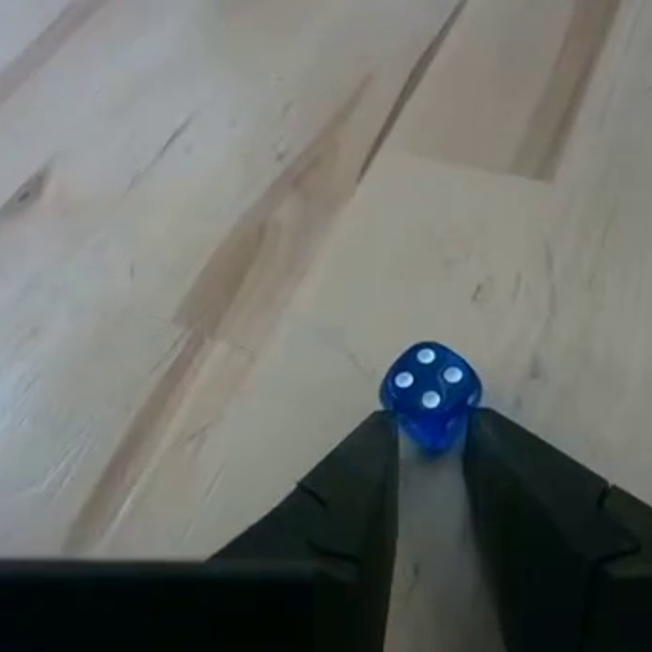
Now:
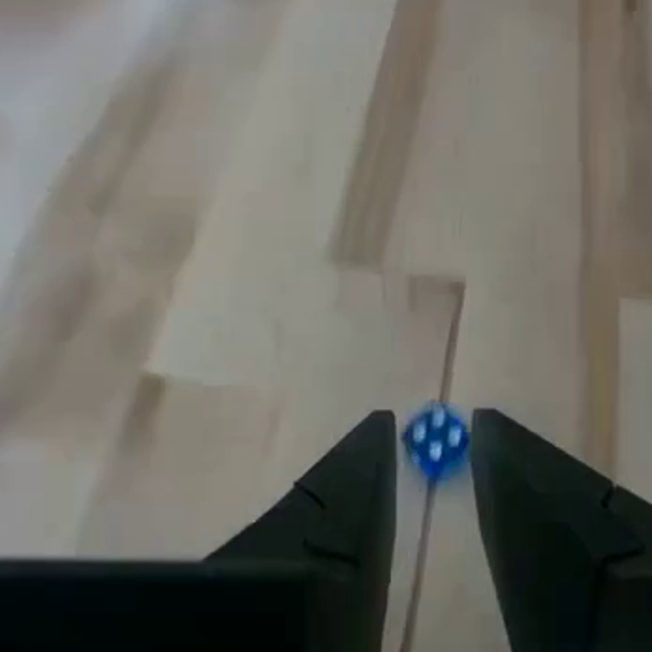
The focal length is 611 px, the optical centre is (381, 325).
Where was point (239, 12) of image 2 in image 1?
out of view
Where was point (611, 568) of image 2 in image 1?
on the gripper
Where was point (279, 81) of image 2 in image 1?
out of view
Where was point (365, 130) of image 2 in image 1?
out of view
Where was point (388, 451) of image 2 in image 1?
on the gripper
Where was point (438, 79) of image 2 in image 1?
out of view
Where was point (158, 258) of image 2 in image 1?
out of view
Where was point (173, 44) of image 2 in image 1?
out of view
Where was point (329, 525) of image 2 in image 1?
on the gripper
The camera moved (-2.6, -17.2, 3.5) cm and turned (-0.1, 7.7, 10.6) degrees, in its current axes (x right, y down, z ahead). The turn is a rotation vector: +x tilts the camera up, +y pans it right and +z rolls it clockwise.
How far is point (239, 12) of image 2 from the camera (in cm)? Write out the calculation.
Match in image 1: out of view, so can't triangulate
Depth: about 25.3 cm
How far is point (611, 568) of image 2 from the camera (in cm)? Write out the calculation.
Match in image 1: it moves with the camera, so can't triangulate
Depth: about 5.8 cm
